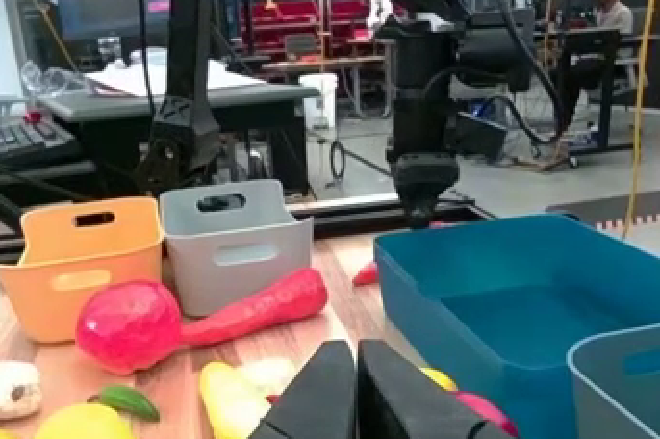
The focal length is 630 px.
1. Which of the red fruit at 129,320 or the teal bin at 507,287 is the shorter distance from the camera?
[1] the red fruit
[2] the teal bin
1
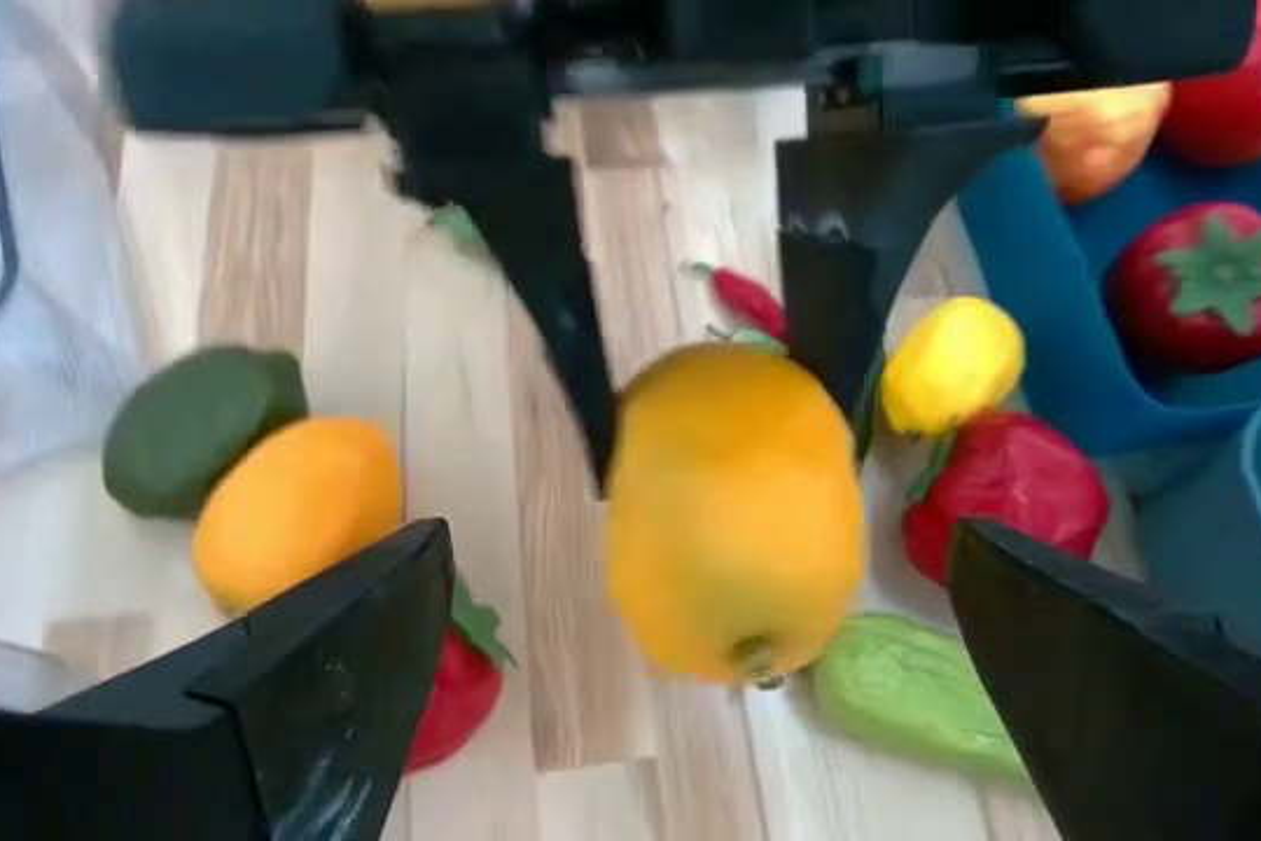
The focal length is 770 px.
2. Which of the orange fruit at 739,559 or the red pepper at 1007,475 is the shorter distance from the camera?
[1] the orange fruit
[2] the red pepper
1
